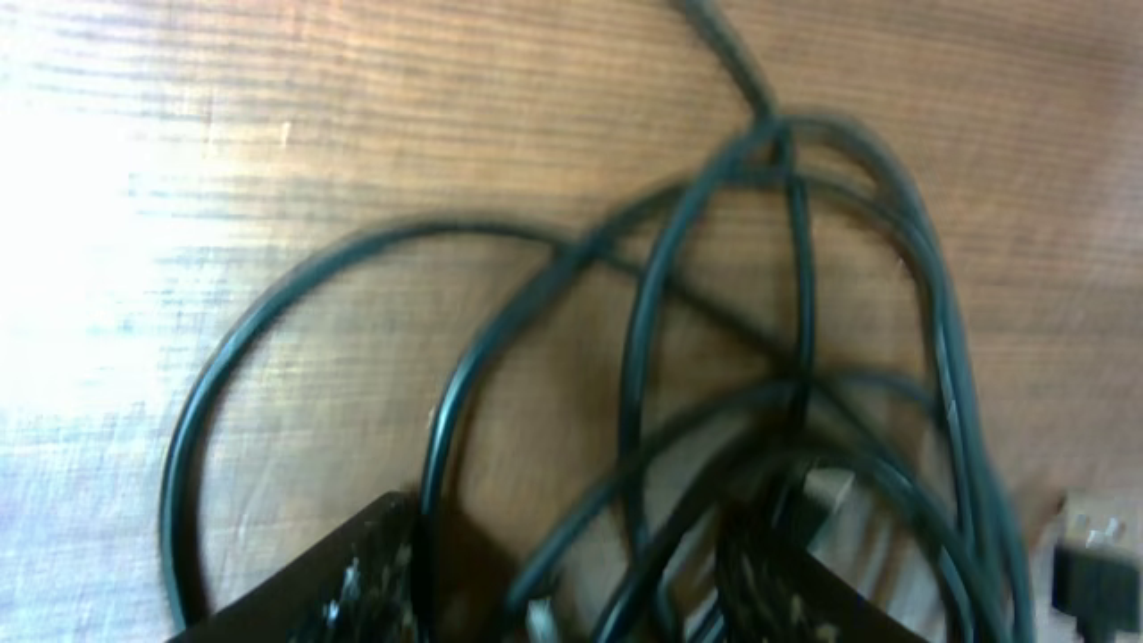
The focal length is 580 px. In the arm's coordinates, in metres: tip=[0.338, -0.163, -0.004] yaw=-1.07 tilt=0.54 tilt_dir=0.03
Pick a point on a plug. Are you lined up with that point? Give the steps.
Plug: pixel (1097, 547)
Where the gripper would land: (548, 505)
Error right in the image ≈ 0.146 m
Error up in the image ≈ -0.022 m
Image right, in the arm's axes = (cos(yaw), sin(yaw)) = (cos(-1.07), sin(-1.07)) = (0.480, -0.877)
Image up, in the arm's axes = (-sin(yaw), cos(yaw)) = (0.877, 0.480)
Move = error right × image right + error up × image up = 0.146 × (0.480, -0.877) + (-0.022) × (0.877, 0.480) = (0.051, -0.139) m
Target = tip + move = (0.338, -0.163) + (0.051, -0.139) = (0.389, -0.302) m
Distance to move = √(0.051² + (-0.139)²) = 0.148 m
Lined up (within 0.02 m)? 0.148 ≥ 0.02, so no
